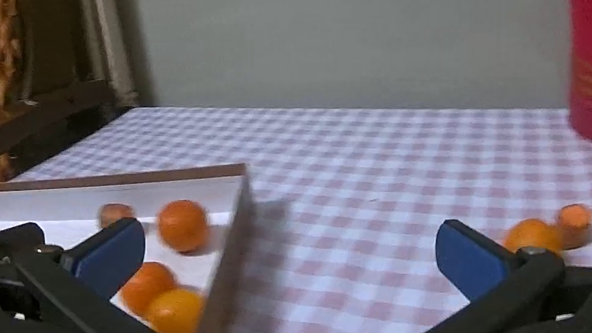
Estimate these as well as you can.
6 cm wide hole, the round orange located at (182,219) pass or not
Yes or no? -> yes
the round orange located at (182,219) or the oval orange fruit located at (531,230) nearer to camera
Reply in plain English. -> The oval orange fruit is the nearer one.
What is the Euclidean distance between the oval orange fruit located at (531,230) and the round orange located at (182,219)? Reply in plain English. -> Somewhere around 23.8 cm.
